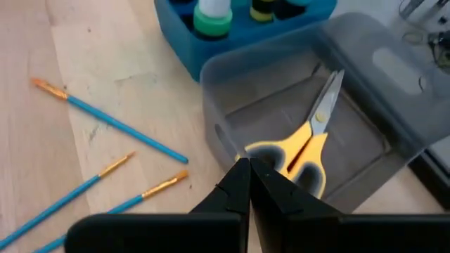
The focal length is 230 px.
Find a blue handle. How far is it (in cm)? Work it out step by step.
Pixel: (99, 114)
Edge pixels: (68, 98), (187, 162)
Size in pixels = √((187 − 68)² + (162 − 98)²) = 135 px
True size ≈ 13.0 cm
Depth = focal length × true size / size in pixels = 230 × 13.0 / 135 = 22.1 cm
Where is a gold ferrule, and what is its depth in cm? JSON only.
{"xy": [110, 169], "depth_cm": 19.3}
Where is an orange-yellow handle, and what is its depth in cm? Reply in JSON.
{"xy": [306, 171], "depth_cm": 19.8}
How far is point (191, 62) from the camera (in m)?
0.23
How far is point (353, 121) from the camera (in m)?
0.26
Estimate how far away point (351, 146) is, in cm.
24.2
